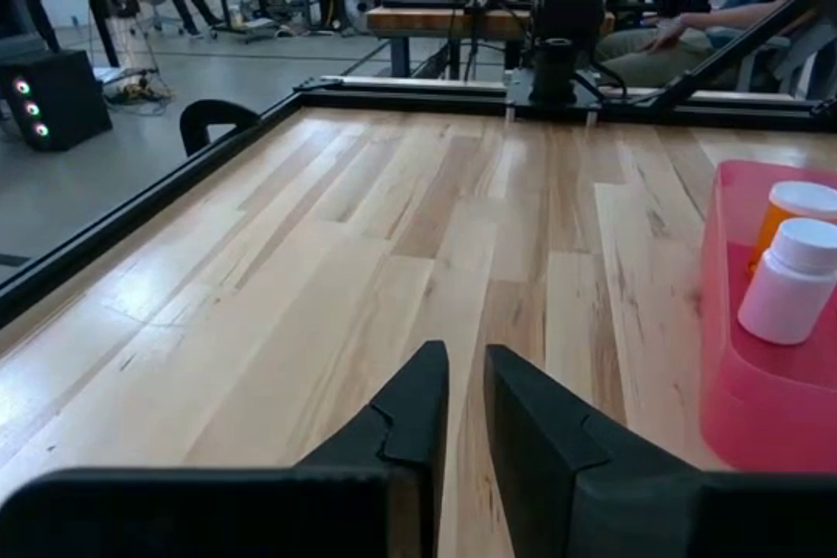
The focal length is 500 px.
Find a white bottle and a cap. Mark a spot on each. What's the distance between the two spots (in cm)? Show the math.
White bottle: at (799, 272), depth ≈ 28.8 cm
Cap: at (812, 242), depth ≈ 27.8 cm
Gap in the image plane ≈ 1.6 cm
Depth gap = 28.8 - 27.8 = 1.0 cm
Straight-line distance = √(gap in the image plane² + depth gap²) = √(1.6² + 1.0²) = 1.9 cm
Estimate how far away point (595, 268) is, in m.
0.388
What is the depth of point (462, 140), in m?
0.622
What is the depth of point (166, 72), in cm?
451.3
